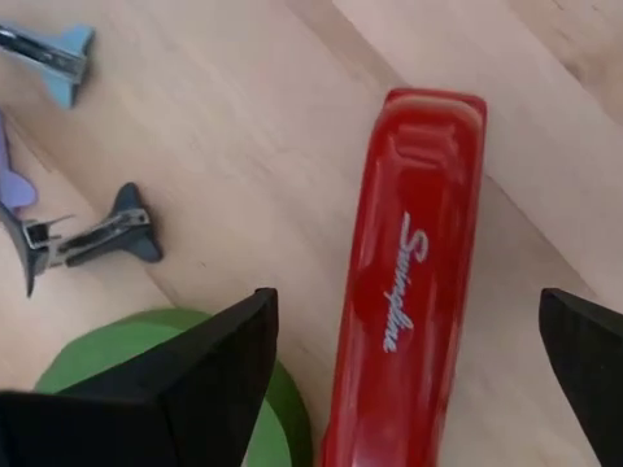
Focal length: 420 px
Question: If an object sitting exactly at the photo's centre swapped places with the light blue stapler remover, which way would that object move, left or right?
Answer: left

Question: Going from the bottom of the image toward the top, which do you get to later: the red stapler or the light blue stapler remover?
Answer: the light blue stapler remover

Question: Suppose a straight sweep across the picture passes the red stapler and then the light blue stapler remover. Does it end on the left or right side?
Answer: left

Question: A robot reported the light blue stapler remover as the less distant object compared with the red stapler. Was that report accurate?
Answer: no

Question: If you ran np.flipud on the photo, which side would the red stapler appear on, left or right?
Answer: right

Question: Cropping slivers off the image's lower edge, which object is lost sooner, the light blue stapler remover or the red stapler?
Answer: the red stapler

